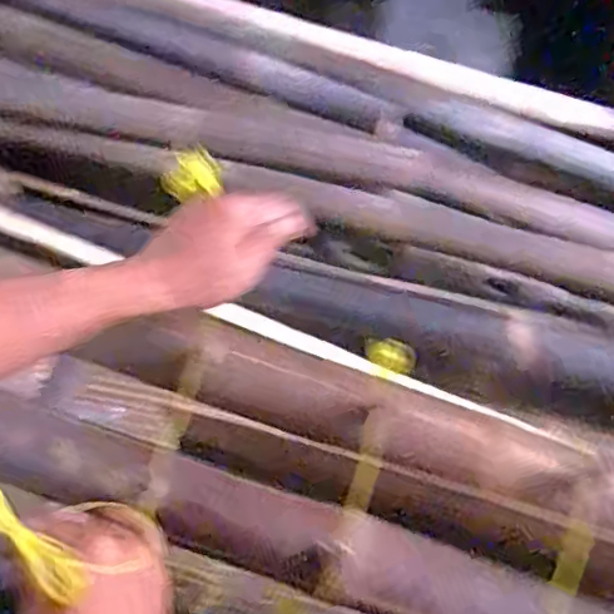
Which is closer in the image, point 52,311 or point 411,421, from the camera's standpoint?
point 52,311

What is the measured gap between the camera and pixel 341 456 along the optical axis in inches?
21.10

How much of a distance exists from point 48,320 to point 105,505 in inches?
5.57

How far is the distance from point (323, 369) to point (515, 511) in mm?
176

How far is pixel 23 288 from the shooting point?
460mm

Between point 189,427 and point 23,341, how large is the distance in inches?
5.69

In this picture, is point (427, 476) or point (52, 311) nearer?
point (52, 311)

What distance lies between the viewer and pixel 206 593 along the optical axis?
527mm

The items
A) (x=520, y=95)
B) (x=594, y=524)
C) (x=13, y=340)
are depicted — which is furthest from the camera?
(x=520, y=95)

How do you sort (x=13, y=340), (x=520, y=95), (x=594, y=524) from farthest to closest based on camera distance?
(x=520, y=95) > (x=594, y=524) > (x=13, y=340)

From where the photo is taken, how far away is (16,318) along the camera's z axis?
45.7 cm

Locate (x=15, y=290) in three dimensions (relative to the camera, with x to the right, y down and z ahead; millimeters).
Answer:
(-188, -11, 457)

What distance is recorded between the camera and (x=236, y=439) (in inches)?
21.57

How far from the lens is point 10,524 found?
0.41 metres

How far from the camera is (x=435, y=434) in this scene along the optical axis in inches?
21.59

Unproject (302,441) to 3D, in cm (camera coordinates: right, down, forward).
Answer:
(-0.3, 10.2, 54.4)

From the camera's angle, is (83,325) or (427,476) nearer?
(83,325)

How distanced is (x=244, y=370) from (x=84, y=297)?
0.15m

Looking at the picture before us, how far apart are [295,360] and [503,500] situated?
18.7 centimetres

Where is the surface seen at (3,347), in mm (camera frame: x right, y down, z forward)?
(-198, 26, 461)

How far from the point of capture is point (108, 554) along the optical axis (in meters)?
0.44

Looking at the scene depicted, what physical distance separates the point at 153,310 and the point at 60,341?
6.7cm

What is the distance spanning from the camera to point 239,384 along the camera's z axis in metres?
0.56
